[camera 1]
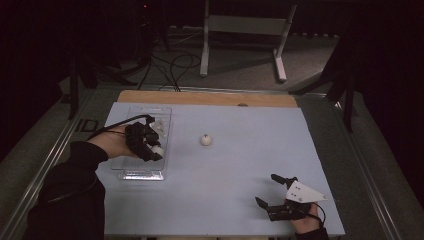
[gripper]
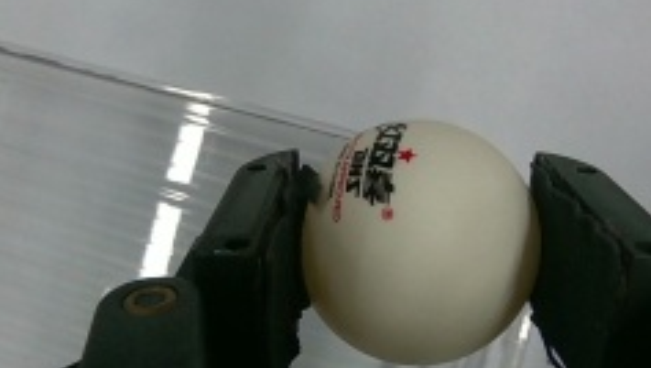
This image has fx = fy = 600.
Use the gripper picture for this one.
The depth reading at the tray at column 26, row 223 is 24.3 cm.
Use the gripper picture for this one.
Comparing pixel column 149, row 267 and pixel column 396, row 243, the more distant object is pixel column 149, row 267.
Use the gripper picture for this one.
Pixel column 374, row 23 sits 22.7 cm from the camera.
